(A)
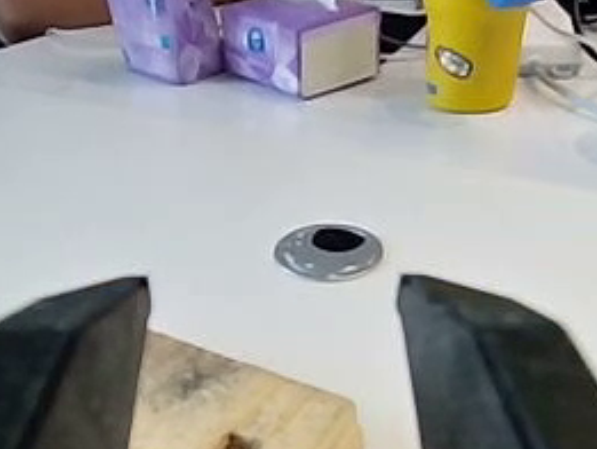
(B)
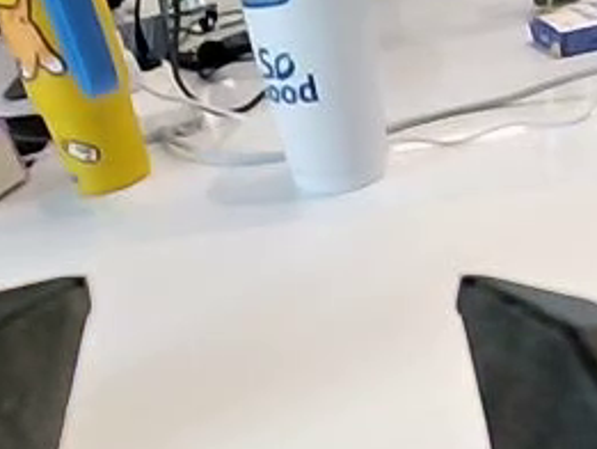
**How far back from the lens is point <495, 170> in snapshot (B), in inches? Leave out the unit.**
18.2

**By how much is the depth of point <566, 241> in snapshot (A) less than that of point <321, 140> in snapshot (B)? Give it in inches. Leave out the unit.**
3.4

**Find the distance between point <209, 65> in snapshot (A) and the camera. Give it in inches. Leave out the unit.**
26.7

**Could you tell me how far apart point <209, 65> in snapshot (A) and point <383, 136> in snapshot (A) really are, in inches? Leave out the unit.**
9.1

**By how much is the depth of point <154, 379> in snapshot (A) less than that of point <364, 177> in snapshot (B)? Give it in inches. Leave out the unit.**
9.3

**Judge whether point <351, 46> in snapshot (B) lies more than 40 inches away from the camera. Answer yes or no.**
no

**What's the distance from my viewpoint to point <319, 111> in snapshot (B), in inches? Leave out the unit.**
17.8

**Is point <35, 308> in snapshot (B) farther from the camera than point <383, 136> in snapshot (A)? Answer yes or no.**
no

